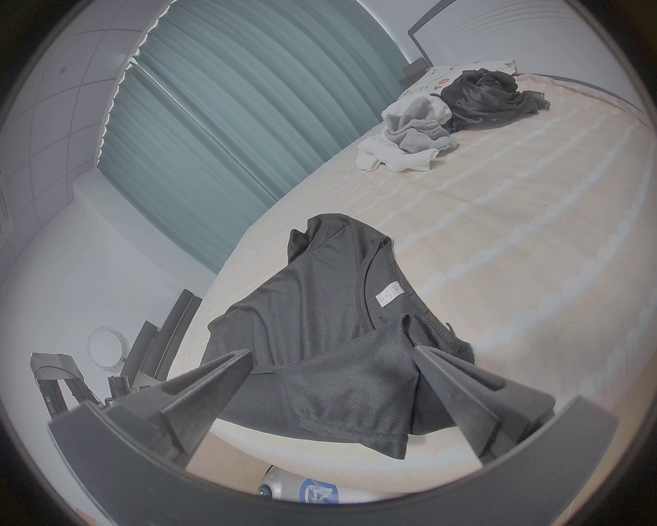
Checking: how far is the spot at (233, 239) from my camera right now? 211.0 cm.
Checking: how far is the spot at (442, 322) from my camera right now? 14.4 cm.
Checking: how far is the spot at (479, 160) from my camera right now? 22.0 cm.
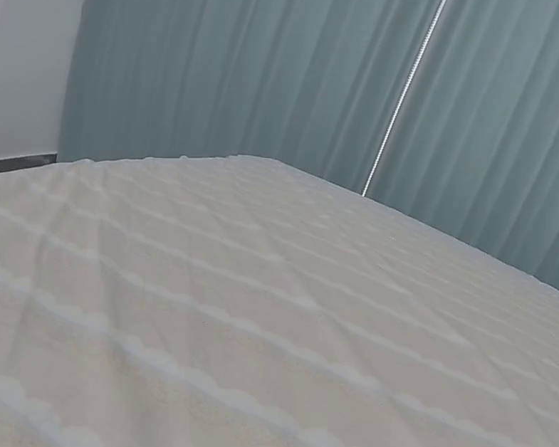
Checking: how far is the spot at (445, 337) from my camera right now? 37.3 cm.
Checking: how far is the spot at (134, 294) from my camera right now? 29.1 cm.
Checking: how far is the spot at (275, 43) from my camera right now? 159.4 cm.
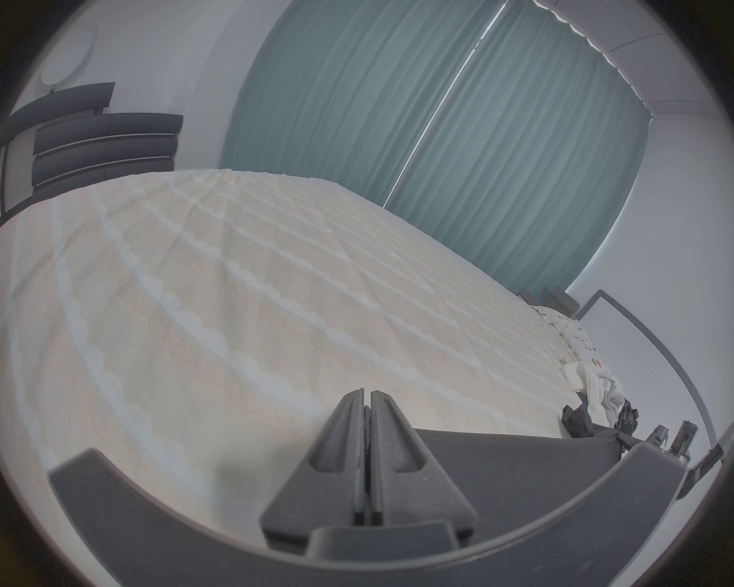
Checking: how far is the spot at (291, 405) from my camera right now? 11.9 cm.
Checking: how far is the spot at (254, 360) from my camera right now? 13.0 cm.
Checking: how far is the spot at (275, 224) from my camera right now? 31.2 cm.
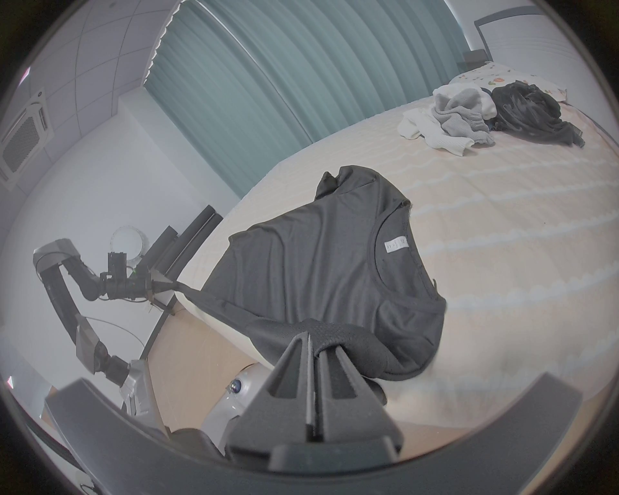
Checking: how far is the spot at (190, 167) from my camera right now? 203.7 cm.
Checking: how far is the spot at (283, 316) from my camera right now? 24.4 cm.
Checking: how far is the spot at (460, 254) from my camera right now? 15.7 cm.
